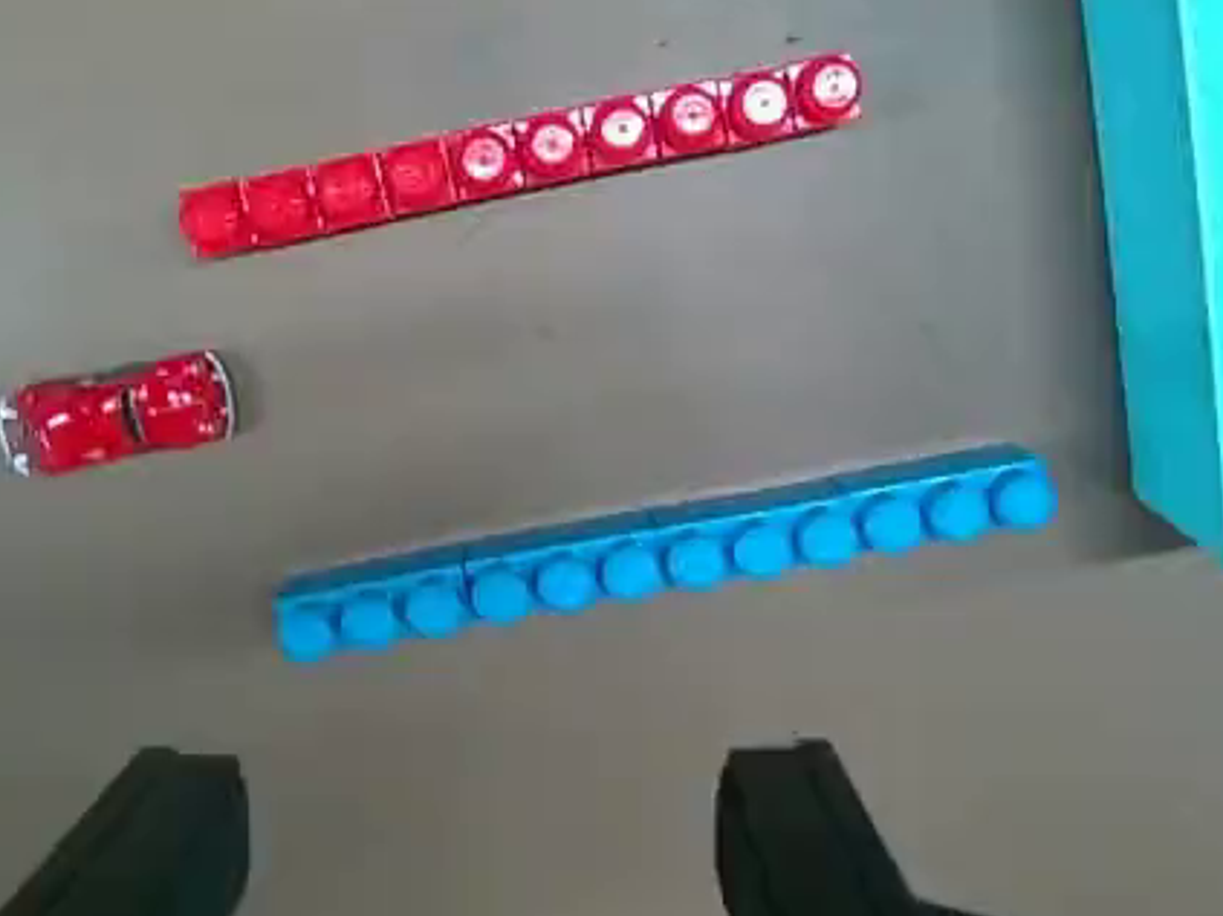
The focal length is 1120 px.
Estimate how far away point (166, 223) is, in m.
0.546
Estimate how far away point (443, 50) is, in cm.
53.1
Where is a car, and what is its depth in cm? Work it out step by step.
Pixel: (174, 405)
Edge pixels: (108, 374), (124, 457)
Size in pixels = sqrt((124 - 108)**2 + (457 - 374)**2) = 85 px
Actual size ~ 4.0 cm
Distance = focal length * actual size / size in pixels = 1120 * 4.0 / 85 = 52.7 cm
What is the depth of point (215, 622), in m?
0.586
